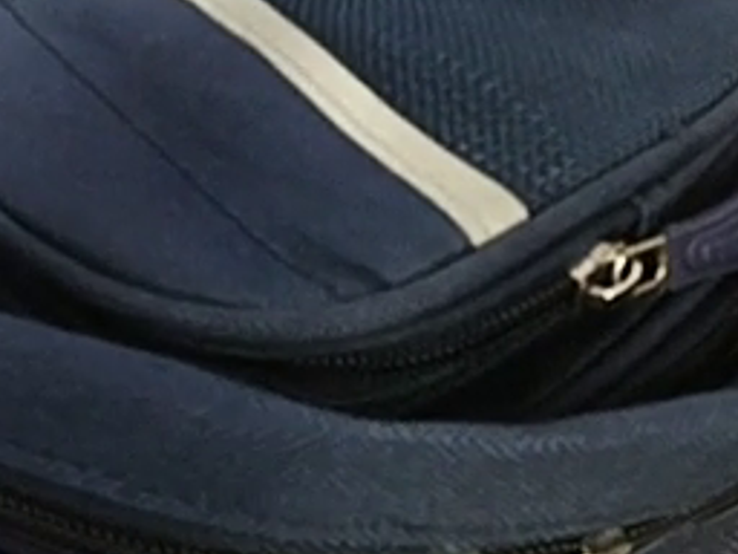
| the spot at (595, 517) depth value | 10.1 cm |
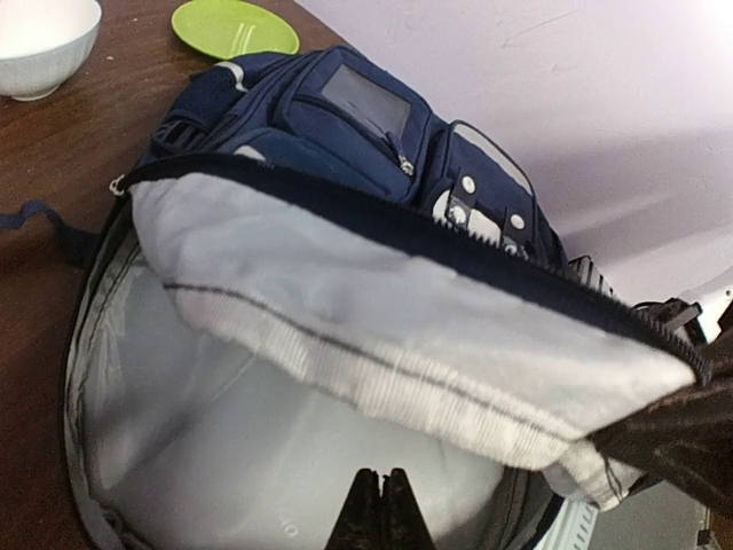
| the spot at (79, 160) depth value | 21.6 cm |
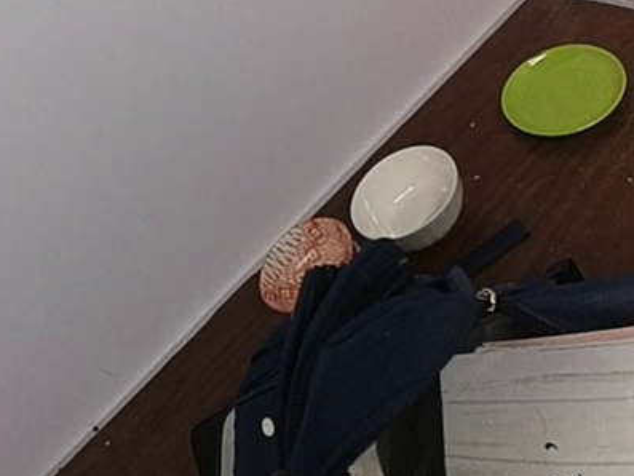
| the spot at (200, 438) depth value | 54.9 cm |
